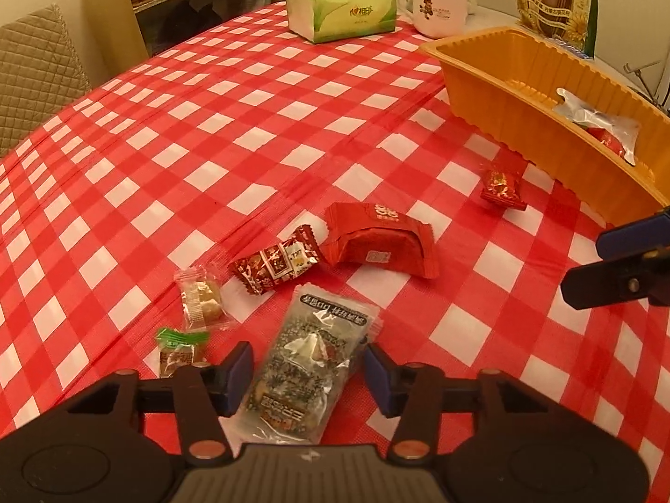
Q: the red pouch at [366, 233] how wide
Answer in mm.
A: 33
Q: please estimate depth for the red pouch at [366, 233]
Answer in mm.
A: 183
Q: How long is the red pouch at [366, 233], measured along its longest visible side? Answer in mm.
A: 63
Q: How much distance separates the camera from the white mug at [434, 5]? Answer in mm.
A: 362
